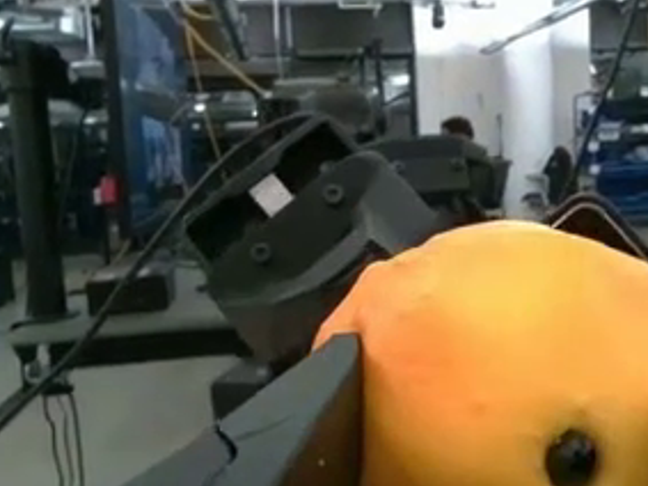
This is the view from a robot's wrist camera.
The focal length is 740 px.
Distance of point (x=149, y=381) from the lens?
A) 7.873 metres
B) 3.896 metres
B)
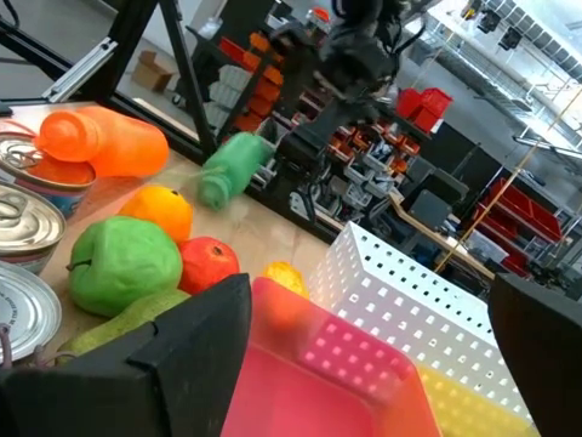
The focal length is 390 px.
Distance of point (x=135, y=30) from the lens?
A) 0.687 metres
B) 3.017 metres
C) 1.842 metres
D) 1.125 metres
A)
